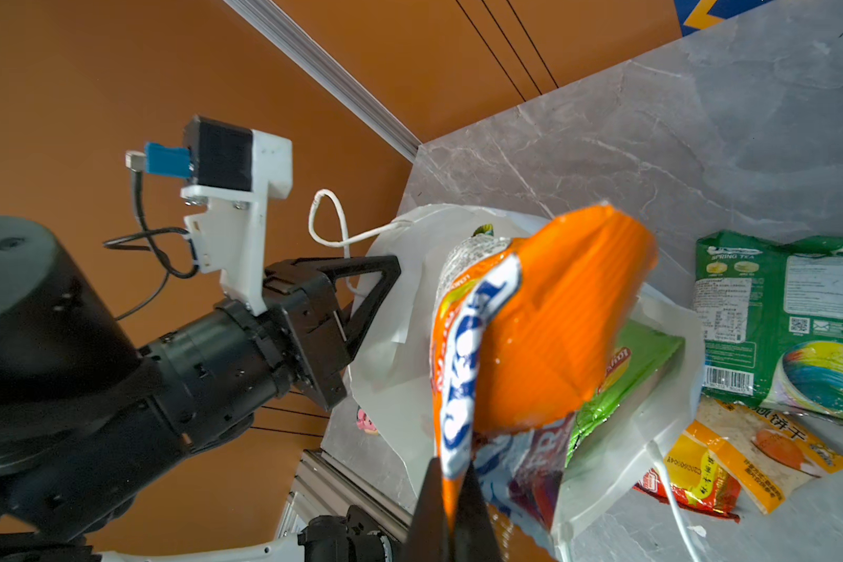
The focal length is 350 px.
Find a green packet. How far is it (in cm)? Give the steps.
Location: (785, 301)
Edge pixels: (793, 412), (802, 240)
Apparent size = √((802 − 793)² + (412 − 240)²) = 172 px
Real size ≈ 14.6 cm
Distance from the camera = focal length × real size ÷ apparent size = 350 × 14.6 ÷ 172 = 29.7 cm
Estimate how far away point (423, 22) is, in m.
0.632
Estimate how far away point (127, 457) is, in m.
0.148
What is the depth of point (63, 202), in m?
0.511
